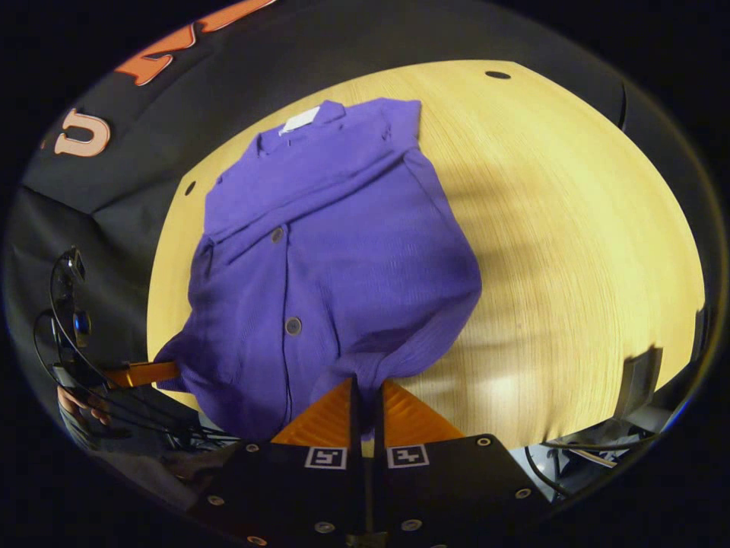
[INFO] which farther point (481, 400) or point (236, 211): point (236, 211)
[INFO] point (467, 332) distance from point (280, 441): 17 centimetres
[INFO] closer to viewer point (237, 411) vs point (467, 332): point (467, 332)
